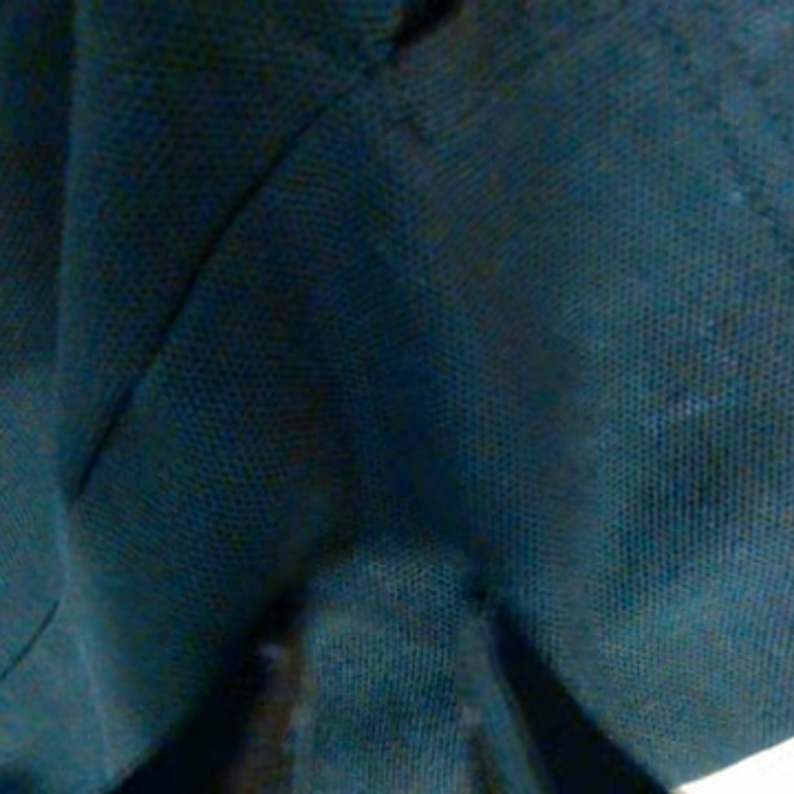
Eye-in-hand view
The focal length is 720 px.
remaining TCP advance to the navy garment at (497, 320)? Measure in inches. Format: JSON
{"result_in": 0.6}
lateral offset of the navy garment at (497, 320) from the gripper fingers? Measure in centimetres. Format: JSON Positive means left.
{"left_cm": -1.5}
